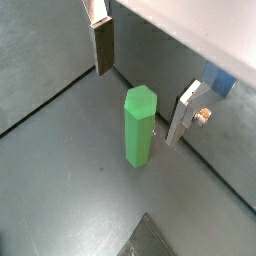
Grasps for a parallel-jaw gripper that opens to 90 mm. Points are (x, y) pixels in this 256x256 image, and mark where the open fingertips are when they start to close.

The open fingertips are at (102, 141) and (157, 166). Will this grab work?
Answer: No

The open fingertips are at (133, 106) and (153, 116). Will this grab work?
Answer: No

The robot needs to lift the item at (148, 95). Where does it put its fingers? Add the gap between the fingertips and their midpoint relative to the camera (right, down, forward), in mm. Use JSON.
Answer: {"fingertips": [[117, 118], [161, 124]], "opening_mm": 60, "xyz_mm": [19, -8, 210]}

